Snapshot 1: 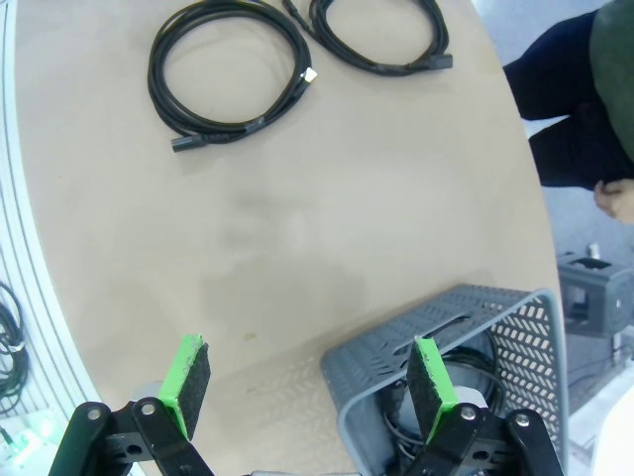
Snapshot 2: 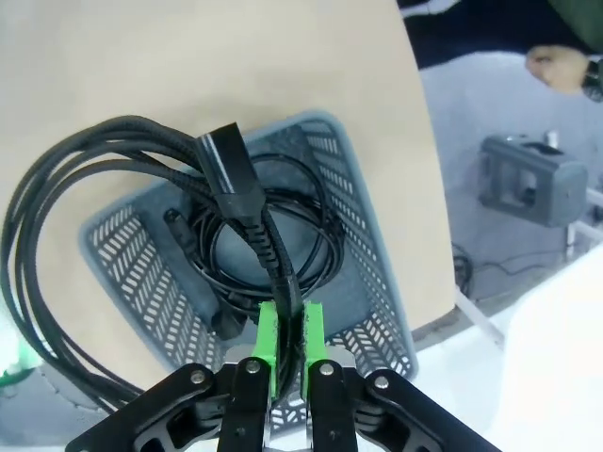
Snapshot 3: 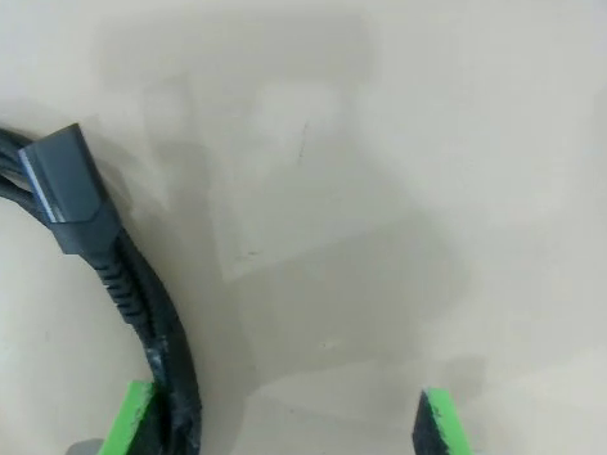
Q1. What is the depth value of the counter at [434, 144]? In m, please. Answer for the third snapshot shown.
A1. 0.130 meters

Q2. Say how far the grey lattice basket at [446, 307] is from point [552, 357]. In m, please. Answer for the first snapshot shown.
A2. 0.126 meters

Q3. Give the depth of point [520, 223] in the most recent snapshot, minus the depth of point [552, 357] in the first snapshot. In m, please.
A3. -0.159 meters

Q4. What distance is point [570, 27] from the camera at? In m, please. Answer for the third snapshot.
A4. 0.122 meters

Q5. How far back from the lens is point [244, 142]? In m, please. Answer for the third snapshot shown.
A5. 0.128 meters

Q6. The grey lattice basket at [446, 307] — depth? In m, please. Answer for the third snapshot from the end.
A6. 0.342 meters

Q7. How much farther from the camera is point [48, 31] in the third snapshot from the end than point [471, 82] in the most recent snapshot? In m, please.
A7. 0.164 meters

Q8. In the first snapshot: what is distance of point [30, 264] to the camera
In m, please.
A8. 0.307 meters

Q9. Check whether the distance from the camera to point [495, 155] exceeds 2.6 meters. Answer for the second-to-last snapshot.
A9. no

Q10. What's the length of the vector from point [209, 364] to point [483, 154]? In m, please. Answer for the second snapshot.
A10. 1.409 meters

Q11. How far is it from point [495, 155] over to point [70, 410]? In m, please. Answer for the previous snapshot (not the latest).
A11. 2.615 meters

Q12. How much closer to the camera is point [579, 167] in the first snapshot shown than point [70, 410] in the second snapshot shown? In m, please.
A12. 0.889 meters

